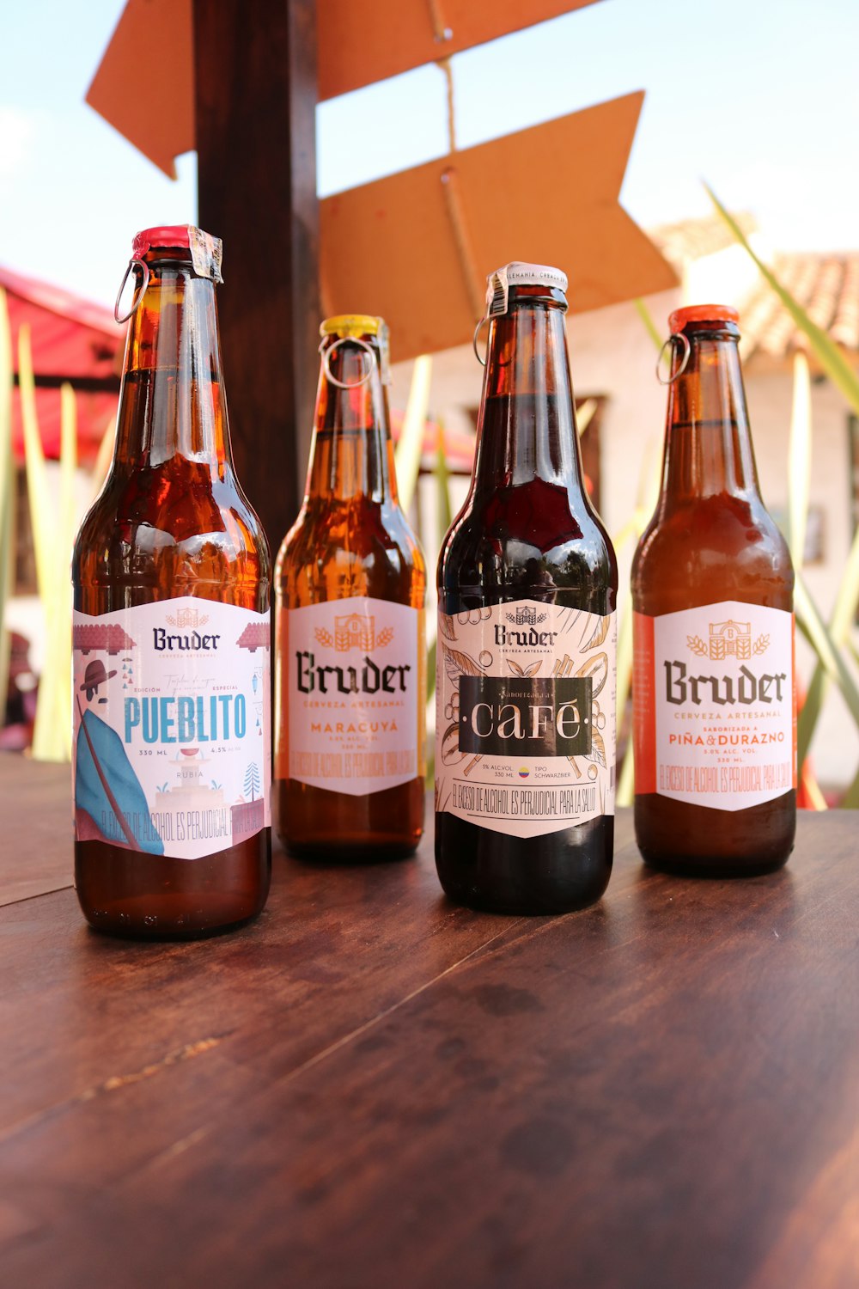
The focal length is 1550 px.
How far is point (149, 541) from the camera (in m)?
0.50
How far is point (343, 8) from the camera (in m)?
0.81
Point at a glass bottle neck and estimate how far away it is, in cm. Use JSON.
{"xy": [173, 373], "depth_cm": 52.0}
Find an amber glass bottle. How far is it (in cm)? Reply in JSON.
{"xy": [170, 633], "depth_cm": 49.4}
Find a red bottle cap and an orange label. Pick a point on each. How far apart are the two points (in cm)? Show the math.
Red bottle cap: pixel (183, 237), depth ≈ 51.0 cm
Orange label: pixel (715, 704), depth ≈ 57.8 cm
Offset in the image plane ≈ 24.4 cm
Depth offset = 57.8 - 51.0 = 6.8 cm
Total distance = √(offset in the image plane² + depth offset²) = √(24.4² + 6.8²) = 25.3 cm
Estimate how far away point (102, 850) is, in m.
0.50
